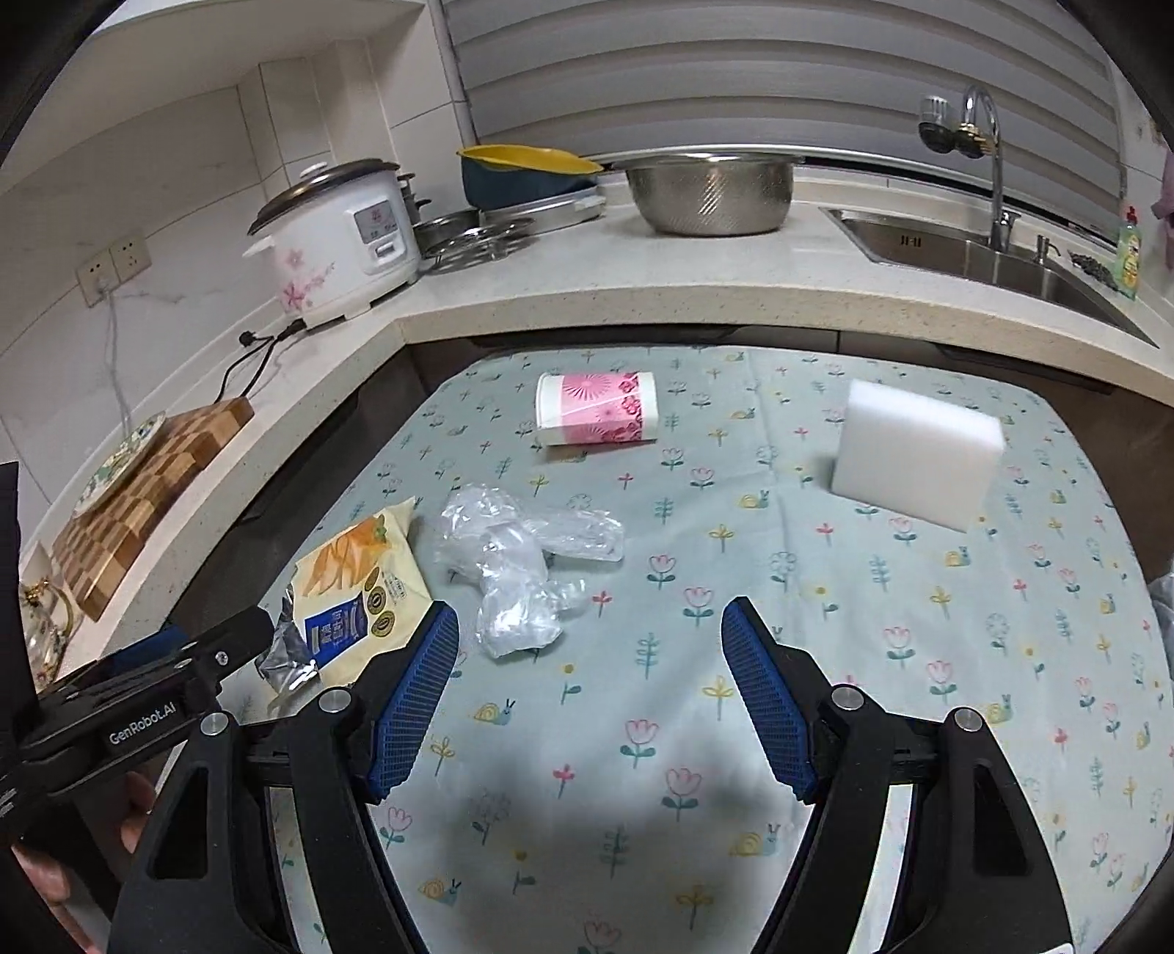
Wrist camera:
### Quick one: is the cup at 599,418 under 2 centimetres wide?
No

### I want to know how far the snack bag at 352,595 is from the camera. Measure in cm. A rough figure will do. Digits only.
24

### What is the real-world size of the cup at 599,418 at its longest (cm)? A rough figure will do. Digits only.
9

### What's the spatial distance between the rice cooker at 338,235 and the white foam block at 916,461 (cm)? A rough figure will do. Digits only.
67

